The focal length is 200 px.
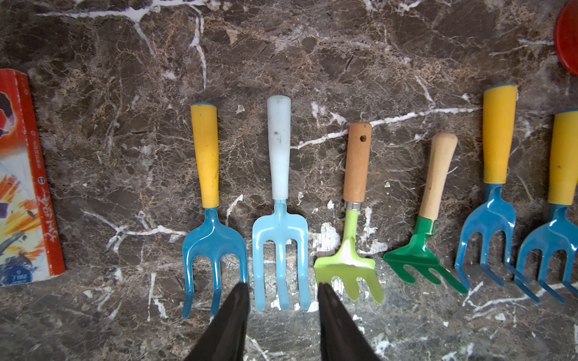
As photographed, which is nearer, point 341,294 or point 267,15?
point 267,15

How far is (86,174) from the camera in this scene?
0.223m

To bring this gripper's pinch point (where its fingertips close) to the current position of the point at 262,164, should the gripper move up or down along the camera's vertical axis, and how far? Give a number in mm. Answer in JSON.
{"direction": "up", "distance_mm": 67}

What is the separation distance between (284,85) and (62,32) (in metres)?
0.240

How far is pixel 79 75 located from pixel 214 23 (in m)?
0.154

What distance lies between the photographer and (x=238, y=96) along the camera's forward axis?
0.741ft

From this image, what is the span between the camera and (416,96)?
23.5 cm

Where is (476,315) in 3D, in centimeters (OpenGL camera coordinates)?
(24.6, -16.0, -25.6)

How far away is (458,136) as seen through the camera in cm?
24.1

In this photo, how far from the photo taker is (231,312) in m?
0.074

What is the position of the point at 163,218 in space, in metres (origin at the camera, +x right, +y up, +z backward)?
(-0.134, -0.041, -0.230)

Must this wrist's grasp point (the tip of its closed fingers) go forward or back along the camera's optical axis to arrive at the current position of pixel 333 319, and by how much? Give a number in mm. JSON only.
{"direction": "back", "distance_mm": 22}

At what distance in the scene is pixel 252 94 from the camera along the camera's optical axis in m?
0.227

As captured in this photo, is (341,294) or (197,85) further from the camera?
(341,294)

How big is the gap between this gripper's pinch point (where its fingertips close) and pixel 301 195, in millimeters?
146

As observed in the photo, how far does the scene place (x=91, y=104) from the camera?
0.720 ft

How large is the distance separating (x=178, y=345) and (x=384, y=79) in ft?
1.239

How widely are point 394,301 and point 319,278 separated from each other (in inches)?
4.13

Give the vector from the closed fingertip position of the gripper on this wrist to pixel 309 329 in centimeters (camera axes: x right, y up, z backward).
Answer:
(3.2, -12.0, -15.1)

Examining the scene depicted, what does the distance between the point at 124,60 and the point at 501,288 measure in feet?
1.681

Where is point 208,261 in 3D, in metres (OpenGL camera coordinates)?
(-0.086, -0.089, -0.235)

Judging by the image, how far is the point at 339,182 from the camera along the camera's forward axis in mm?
237

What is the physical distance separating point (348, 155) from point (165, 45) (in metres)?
0.227

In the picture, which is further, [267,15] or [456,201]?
[456,201]

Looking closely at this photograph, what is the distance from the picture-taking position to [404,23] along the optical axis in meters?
0.230
